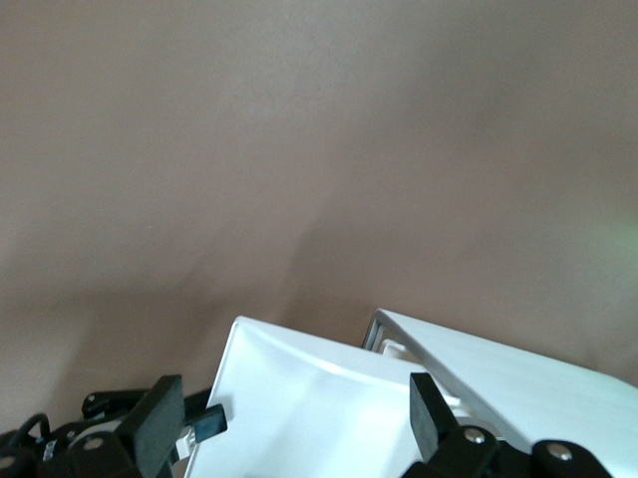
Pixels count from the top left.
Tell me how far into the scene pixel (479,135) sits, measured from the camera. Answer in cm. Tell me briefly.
From where the picture was taken, pixel (479,135) is about 46.0 cm away.
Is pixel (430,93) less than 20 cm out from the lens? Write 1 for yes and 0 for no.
0
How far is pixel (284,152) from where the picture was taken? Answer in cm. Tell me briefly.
In this image, the depth of pixel (284,152) is roughly 42.6 cm.
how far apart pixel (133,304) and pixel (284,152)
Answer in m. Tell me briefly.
The distance of pixel (133,304) from pixel (284,152) is about 0.235 m.
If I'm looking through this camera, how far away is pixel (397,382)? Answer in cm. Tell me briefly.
The camera sees pixel (397,382) at a depth of 25.5 cm.
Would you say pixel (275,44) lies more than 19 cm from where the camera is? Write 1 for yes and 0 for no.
1
